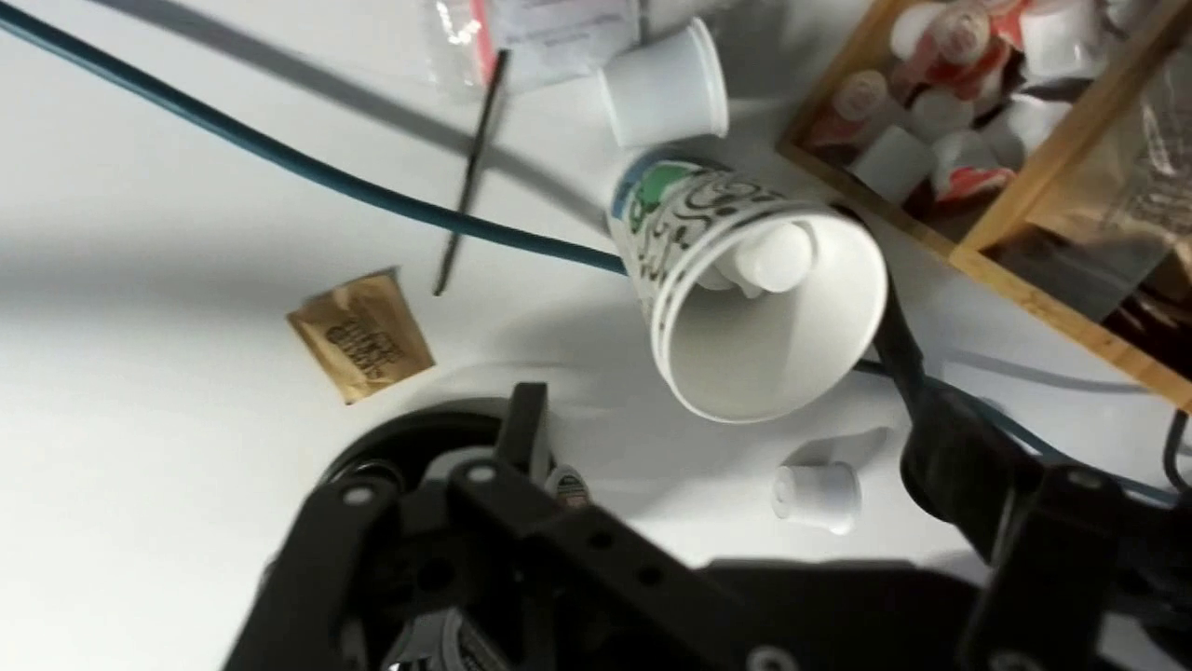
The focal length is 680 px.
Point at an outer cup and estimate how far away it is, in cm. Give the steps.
Pixel: (817, 490)
Endpoints: (775, 480), (860, 504)
Span in pixels = √((860 − 775)² + (504 − 480)²) = 88 px
Real span ≈ 5.8 cm
Distance = focal length × real span ÷ span in pixels = 680 × 5.8 ÷ 88 = 44.8 cm
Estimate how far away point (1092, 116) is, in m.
0.222
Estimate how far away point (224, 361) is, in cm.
32.4
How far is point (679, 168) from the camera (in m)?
0.291
